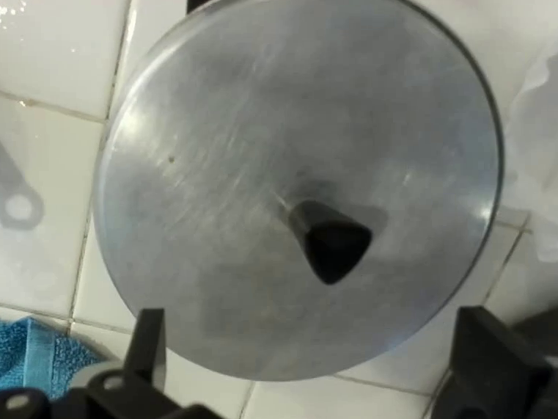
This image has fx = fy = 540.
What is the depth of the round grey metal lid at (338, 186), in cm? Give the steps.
Real size ≈ 13.5 cm
Endpoints: (97, 186), (499, 186)
Size in pixels = 499 − 97 = 402 px
Depth = focal length × real size / size in pixels = 540 × 13.5 / 402 = 18.1 cm
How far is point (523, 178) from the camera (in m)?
0.270
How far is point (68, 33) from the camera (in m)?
0.242
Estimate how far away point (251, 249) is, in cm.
19.0
